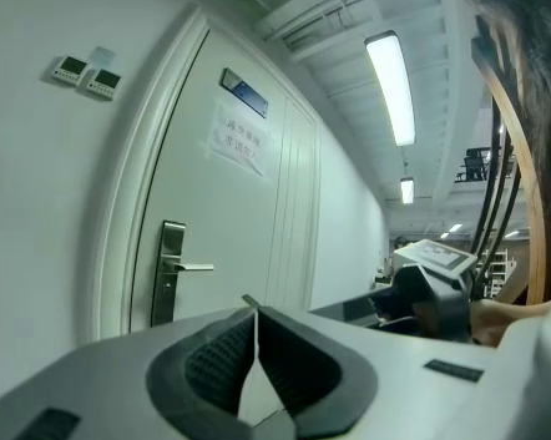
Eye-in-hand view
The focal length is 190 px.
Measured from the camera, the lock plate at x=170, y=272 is 49.8 cm away.
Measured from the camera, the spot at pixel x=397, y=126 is 144.7 cm away.
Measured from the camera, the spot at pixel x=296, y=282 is 105.6 cm away.
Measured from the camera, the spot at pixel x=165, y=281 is 48.5 cm away.
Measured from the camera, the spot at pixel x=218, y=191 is 65.7 cm away.
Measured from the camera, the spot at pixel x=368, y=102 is 166.3 cm away.
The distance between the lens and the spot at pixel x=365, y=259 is 244.2 cm.
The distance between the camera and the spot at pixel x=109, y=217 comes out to 36.0 cm.
